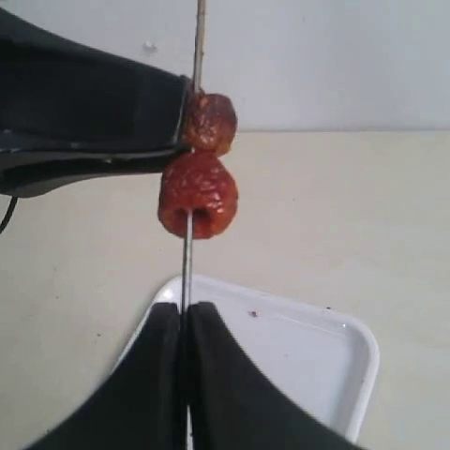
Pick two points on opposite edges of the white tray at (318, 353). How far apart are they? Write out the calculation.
Physical size ≈ 15.1 cm
Edge pixels: (216, 280), (370, 393)
Size in pixels = √((370 − 216)² + (393 − 280)²) = 191 px
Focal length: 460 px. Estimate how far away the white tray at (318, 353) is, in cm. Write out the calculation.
Depth = focal length × physical size ÷ size in pixels = 460 × 15.1 ÷ 191 = 36.4 cm
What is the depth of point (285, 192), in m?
0.453
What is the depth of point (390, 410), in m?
0.291
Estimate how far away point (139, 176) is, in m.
0.581
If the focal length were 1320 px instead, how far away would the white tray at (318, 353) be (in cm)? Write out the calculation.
Depth = focal length × physical size ÷ size in pixels = 1320 × 15.1 ÷ 191 = 104.4 cm
